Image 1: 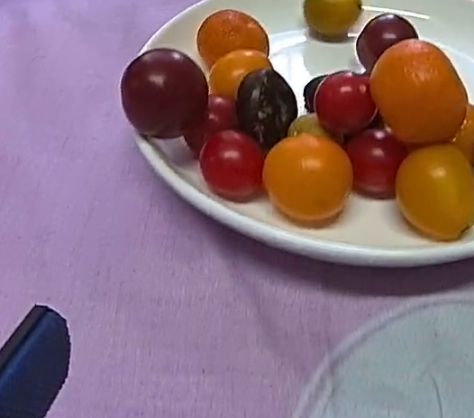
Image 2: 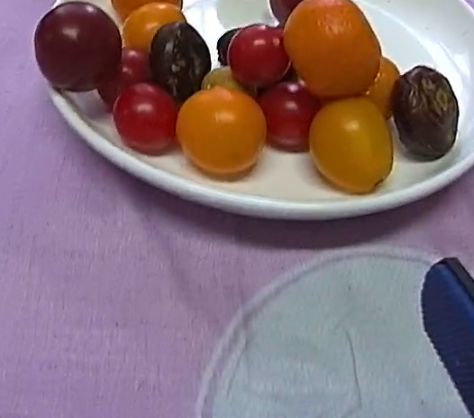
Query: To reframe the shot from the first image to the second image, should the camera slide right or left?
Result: right
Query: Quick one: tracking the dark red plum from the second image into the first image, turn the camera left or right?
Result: right
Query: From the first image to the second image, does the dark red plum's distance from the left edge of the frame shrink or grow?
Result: shrink
